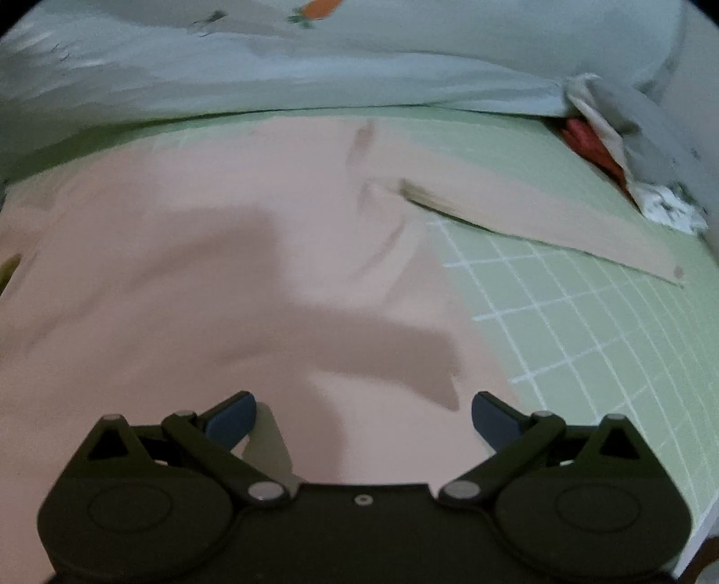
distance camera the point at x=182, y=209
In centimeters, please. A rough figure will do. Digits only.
22

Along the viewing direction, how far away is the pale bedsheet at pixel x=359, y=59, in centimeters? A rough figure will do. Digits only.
32

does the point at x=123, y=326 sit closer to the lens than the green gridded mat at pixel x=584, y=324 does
Yes.

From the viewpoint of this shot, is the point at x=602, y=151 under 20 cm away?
No.

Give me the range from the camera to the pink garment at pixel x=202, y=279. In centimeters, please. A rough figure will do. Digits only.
18

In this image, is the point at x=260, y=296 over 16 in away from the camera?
No.

